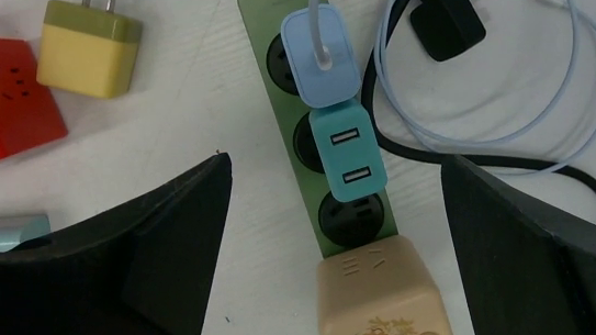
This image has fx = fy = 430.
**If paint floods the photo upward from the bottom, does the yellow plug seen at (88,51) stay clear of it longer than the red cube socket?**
Yes

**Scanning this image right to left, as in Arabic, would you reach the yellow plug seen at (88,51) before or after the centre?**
After

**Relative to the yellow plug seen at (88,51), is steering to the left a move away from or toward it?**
Toward

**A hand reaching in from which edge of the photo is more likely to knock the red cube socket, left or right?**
Left

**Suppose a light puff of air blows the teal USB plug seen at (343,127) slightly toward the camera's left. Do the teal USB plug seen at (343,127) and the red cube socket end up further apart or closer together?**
Closer together

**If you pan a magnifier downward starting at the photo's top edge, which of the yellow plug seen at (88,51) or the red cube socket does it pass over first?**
The yellow plug

